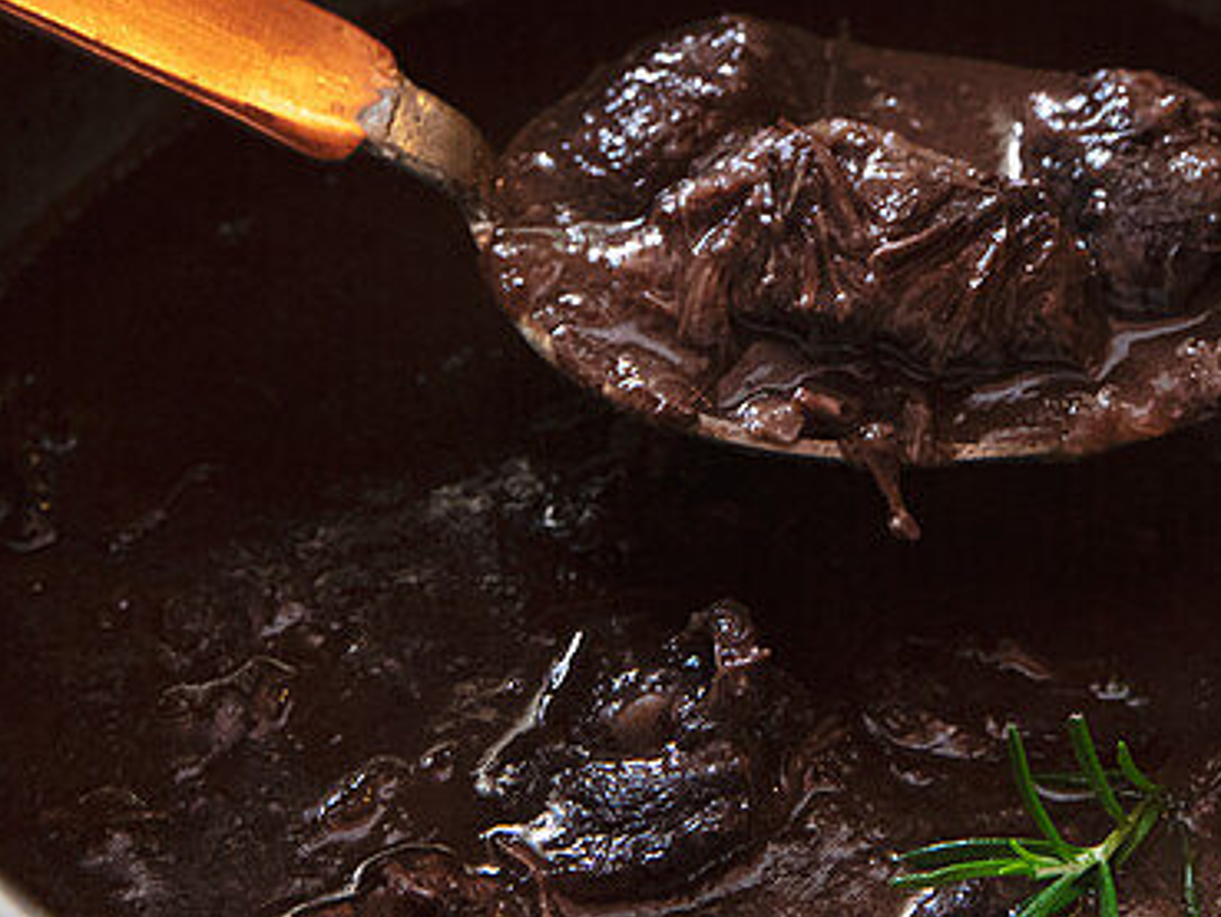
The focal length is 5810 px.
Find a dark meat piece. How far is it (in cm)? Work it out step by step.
Position in the image: (878, 253)
Edges: (660, 210), (1096, 296)
Span in the image = √((1096 - 660)² + (296 - 210)²) = 444 px
Physical span ≈ 4.9 cm
Depth = focal length · physical span / span in the image = 5810 · 4.9 / 444 = 64.1 cm
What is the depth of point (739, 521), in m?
0.648
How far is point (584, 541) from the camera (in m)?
0.647
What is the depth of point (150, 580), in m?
0.639
